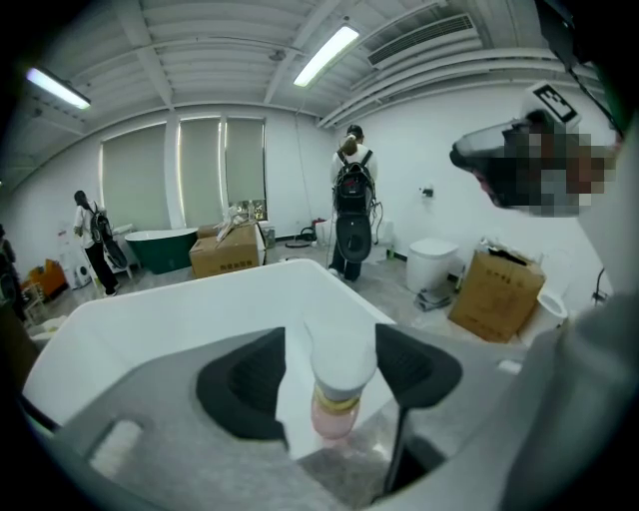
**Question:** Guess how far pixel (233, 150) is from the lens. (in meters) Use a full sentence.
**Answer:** From where the picture was taken, pixel (233, 150) is about 2.230 m away.

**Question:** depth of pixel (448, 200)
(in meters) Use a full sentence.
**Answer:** Pixel (448, 200) lies at roughly 1.569 m from the camera.

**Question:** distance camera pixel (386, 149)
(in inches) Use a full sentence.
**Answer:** Pixel (386, 149) appears at a camera distance of 84.2 in.

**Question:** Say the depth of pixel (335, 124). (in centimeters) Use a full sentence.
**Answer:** The z-distance from the camera to pixel (335, 124) is 283.0 cm.

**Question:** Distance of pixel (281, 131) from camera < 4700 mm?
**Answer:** Yes

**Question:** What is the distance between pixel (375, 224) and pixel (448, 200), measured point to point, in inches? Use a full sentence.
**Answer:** The actual distance between pixel (375, 224) and pixel (448, 200) is close to 43.4 in.

